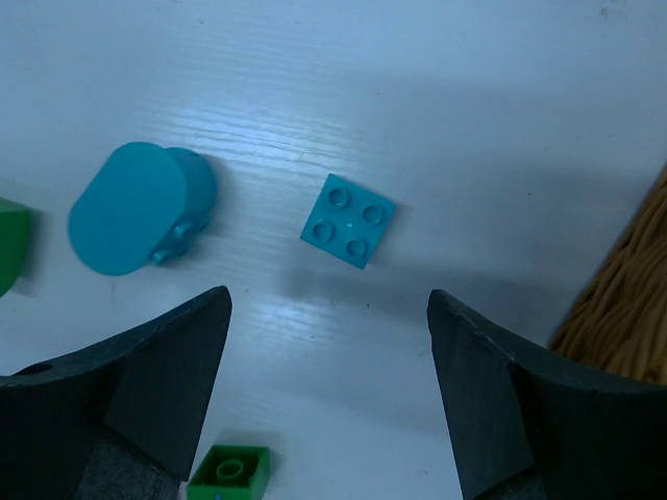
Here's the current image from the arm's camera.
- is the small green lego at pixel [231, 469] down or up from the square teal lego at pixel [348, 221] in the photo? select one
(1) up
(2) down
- 2
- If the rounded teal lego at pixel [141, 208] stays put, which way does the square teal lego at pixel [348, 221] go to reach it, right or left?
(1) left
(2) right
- 1
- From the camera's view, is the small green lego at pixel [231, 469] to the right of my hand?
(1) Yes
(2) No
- 2
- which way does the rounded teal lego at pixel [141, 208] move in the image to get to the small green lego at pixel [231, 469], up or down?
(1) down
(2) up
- 1
